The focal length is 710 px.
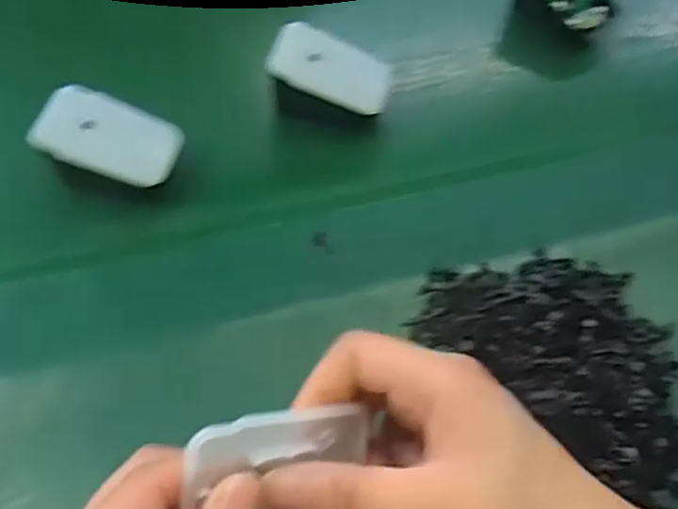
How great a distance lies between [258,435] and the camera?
233 millimetres

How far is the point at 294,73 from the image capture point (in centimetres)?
40.1

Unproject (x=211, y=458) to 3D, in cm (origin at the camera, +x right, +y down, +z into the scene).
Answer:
(-4.0, 6.4, 22.4)

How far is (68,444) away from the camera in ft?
1.055

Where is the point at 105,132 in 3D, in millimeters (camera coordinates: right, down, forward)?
(-123, -64, 375)

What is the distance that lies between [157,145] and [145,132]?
0.010 m

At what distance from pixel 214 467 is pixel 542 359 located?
185 mm

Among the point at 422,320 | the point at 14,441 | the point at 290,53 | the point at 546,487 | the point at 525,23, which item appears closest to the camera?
the point at 546,487

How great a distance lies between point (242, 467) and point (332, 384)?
4.1 centimetres

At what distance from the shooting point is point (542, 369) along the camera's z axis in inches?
13.55

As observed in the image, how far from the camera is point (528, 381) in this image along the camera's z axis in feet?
1.115

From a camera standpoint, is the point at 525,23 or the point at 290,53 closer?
the point at 290,53

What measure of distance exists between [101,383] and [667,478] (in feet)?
0.872

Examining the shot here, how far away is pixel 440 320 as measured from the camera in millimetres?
355

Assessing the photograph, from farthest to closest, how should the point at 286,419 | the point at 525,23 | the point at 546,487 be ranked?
the point at 525,23, the point at 286,419, the point at 546,487

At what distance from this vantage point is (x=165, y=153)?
1.252 ft

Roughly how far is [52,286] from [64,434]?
7.1 cm

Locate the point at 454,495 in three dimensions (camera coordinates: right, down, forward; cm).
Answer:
(3.6, 7.5, 22.1)

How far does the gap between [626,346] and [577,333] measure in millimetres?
24

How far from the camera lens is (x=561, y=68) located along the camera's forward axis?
0.502 metres

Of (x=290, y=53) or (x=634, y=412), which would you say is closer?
(x=634, y=412)

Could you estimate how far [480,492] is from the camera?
219 millimetres

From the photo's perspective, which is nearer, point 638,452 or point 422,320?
point 638,452
